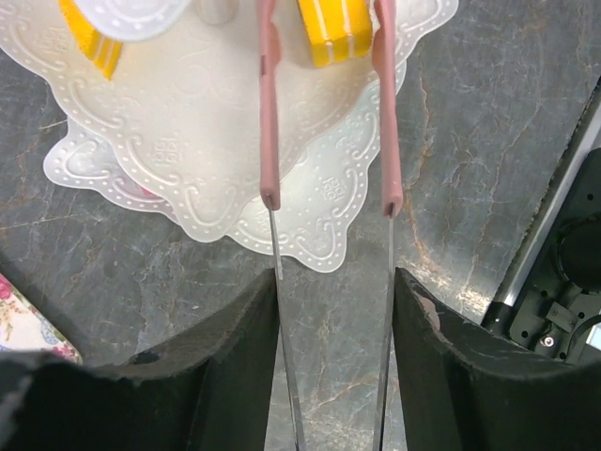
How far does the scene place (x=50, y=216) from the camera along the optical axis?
0.353m

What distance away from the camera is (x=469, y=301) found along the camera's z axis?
0.347 m

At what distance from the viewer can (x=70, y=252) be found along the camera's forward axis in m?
0.350

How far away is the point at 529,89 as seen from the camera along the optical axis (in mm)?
363

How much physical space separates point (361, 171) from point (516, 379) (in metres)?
0.304

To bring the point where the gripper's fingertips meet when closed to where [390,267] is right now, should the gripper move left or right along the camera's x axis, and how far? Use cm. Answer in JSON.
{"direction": "right", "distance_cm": 6.5}

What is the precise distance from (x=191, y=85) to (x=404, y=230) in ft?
0.693

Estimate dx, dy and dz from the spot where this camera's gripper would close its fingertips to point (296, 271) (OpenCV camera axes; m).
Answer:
(-0.016, 0.020, 0.200)

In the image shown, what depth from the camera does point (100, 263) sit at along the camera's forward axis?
0.350 meters

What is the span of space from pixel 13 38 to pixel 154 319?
8.54 inches

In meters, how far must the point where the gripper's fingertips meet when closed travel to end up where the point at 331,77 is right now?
0.128

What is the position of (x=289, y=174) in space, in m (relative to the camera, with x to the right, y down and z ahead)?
(-0.008, -0.044, 0.349)

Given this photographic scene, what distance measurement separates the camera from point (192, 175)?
0.220 m

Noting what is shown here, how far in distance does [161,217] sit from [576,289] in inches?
14.40

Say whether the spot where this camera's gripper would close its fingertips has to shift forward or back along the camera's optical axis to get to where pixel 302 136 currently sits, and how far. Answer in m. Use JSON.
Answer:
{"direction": "forward", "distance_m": 0.071}

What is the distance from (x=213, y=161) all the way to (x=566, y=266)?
0.303 metres

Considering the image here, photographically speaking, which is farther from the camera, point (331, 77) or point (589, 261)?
point (589, 261)

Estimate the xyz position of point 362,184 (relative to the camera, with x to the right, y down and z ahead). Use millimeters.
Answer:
(52, -34, 333)

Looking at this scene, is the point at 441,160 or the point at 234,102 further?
the point at 441,160

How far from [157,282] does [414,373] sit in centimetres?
28.8

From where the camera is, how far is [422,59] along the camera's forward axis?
364 mm

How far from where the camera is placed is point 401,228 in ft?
1.155

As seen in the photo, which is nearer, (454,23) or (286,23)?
(286,23)

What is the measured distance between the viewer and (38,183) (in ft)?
1.164

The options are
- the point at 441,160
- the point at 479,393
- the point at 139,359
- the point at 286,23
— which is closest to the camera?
the point at 479,393

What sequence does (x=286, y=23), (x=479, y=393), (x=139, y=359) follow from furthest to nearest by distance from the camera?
1. (x=286, y=23)
2. (x=139, y=359)
3. (x=479, y=393)

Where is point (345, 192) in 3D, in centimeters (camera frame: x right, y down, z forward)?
(3.8, -2.8, 34.1)
